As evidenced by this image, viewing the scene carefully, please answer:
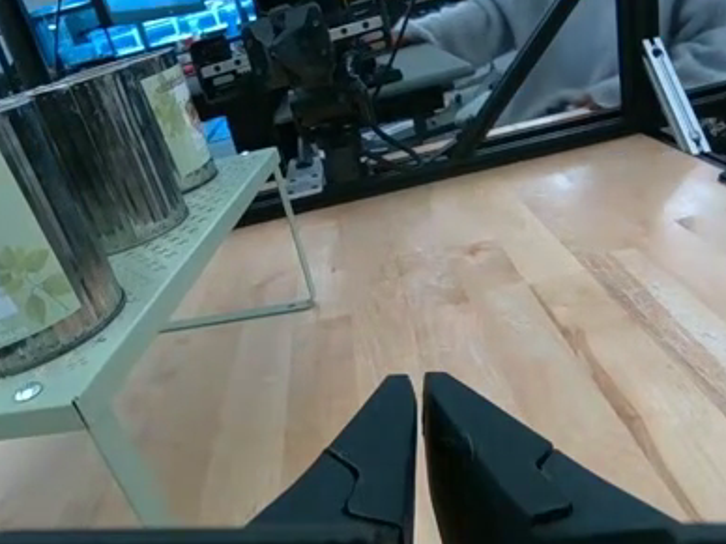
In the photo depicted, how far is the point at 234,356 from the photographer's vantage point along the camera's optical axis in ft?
1.558

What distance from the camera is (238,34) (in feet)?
1.803

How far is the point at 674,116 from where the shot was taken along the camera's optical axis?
26.14 inches

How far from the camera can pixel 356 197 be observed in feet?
2.454

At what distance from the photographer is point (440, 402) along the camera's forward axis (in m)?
0.091

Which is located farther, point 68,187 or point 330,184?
point 330,184

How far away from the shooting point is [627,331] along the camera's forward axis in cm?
39.0

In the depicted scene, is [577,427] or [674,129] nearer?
[577,427]

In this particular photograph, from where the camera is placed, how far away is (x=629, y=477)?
28.7cm

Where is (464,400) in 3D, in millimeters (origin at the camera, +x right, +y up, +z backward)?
(15, -20, -92)

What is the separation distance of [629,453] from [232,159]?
34.5 centimetres

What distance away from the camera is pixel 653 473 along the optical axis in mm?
285

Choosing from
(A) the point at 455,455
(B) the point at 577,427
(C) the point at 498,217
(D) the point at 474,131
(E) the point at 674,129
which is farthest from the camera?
(D) the point at 474,131

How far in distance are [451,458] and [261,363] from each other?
38.7 centimetres

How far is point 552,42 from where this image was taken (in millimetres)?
769

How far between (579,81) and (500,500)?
0.815 m

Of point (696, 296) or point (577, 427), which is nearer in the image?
point (577, 427)

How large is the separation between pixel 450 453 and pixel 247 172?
0.367 m

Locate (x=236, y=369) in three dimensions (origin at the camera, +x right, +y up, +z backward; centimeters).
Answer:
(-9.6, -7.4, -45.7)

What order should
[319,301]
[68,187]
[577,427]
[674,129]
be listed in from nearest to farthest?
[68,187] → [577,427] → [319,301] → [674,129]

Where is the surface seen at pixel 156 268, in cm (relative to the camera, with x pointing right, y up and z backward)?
(-10.0, 0.2, -29.2)

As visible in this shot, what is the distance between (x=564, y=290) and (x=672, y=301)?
0.241 feet

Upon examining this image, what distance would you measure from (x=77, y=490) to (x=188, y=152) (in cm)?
22.8
